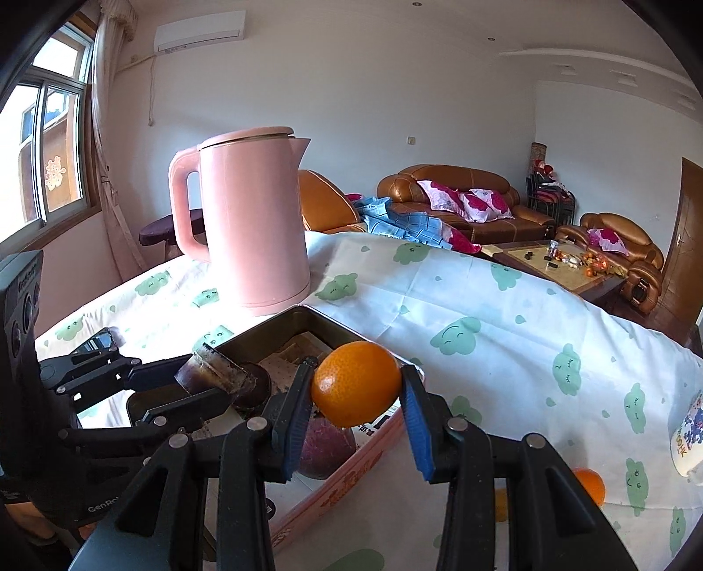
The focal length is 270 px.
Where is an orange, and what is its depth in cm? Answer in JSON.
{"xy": [357, 381], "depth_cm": 10.1}
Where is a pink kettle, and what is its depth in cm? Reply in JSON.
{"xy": [255, 251], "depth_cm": 29.8}
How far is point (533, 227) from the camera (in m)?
2.412
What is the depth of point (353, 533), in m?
0.125
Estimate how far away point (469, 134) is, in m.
2.619
